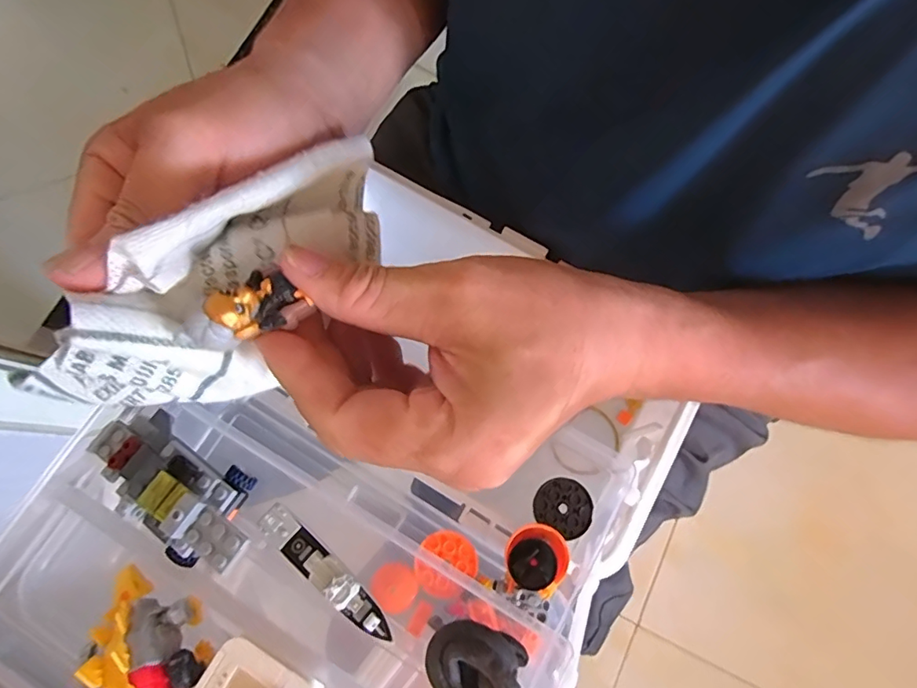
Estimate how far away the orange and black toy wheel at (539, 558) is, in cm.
25.3
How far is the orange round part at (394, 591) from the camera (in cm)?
26.0
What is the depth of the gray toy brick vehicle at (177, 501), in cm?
22.5
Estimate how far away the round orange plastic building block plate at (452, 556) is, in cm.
26.1
